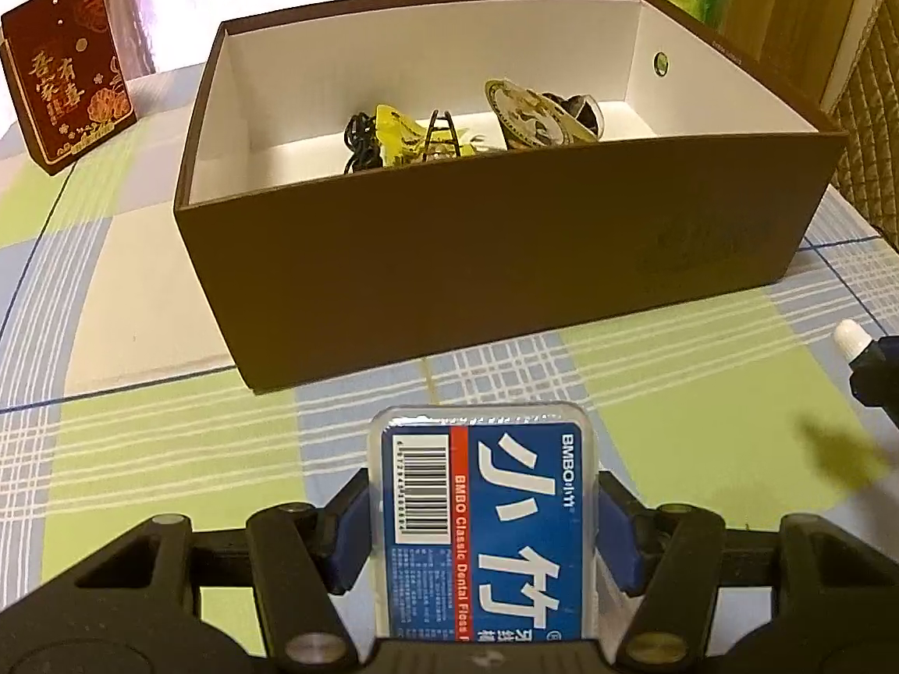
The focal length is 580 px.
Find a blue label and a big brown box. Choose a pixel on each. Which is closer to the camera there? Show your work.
Blue label: at (479, 504), depth ≈ 12.9 cm
Big brown box: at (327, 271), depth ≈ 23.9 cm
Comparison: 12.9 < 23.9
Answer: blue label
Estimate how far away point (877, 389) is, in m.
0.193
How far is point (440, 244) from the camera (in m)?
0.247
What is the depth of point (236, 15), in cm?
119.8
